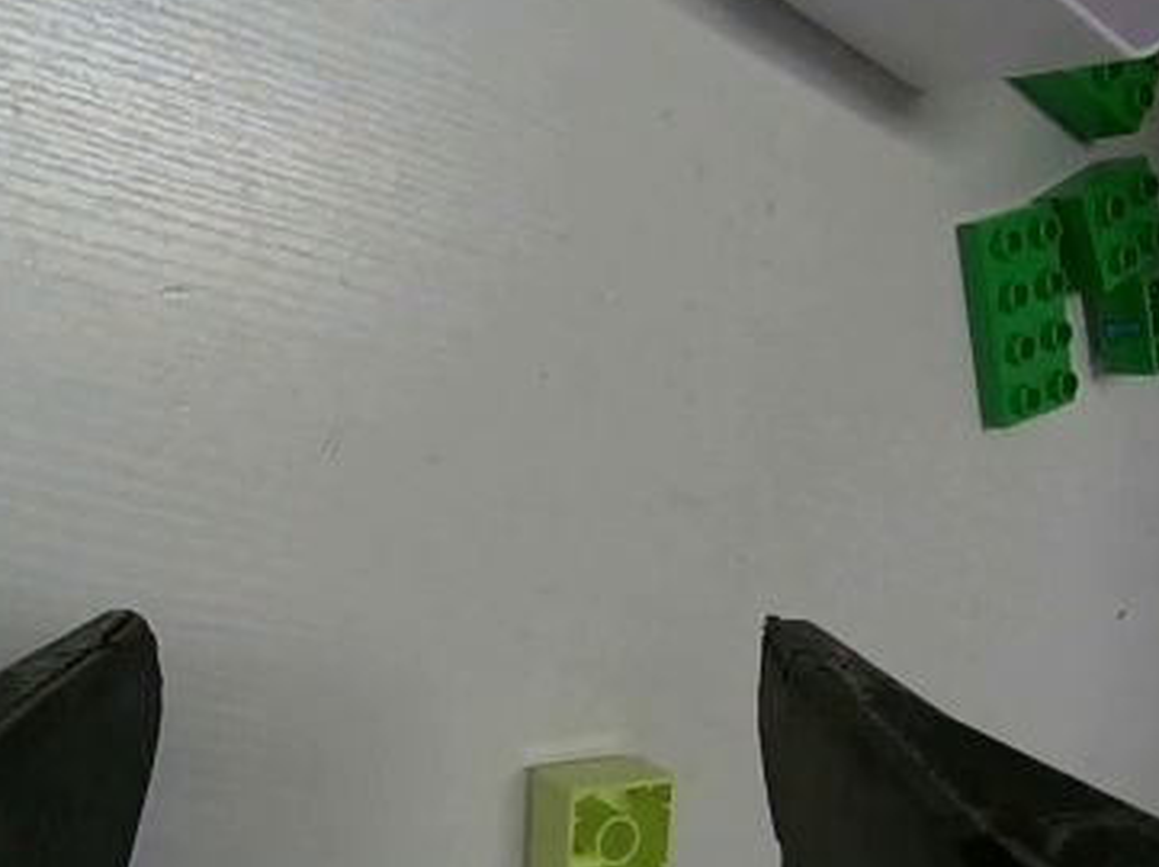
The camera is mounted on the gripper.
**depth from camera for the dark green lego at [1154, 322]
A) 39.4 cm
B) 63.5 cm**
A

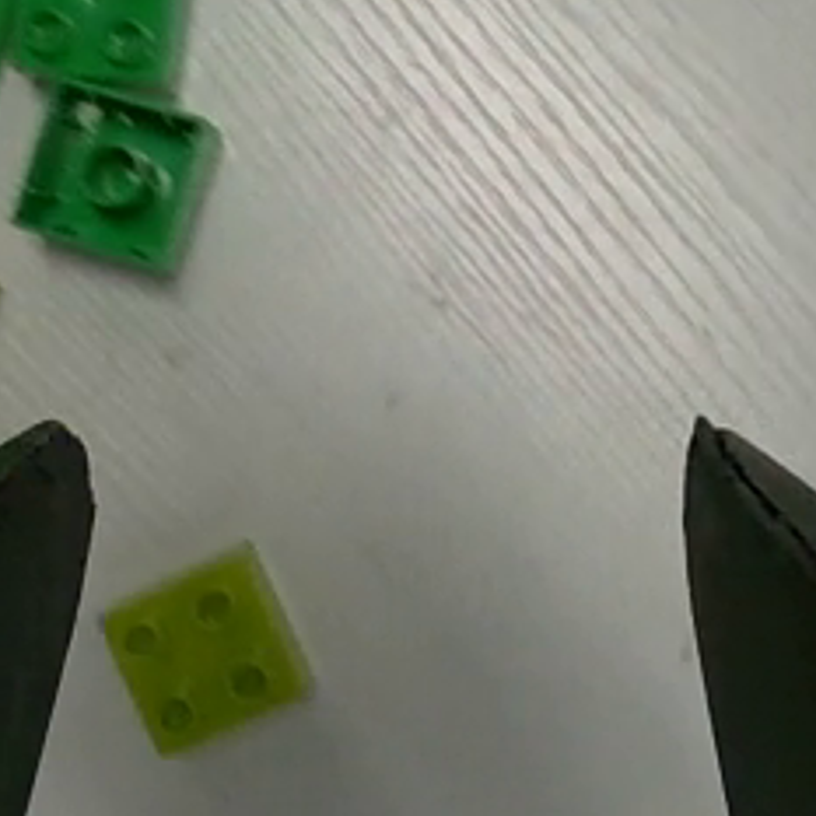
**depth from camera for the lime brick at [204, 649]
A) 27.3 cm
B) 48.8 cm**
A

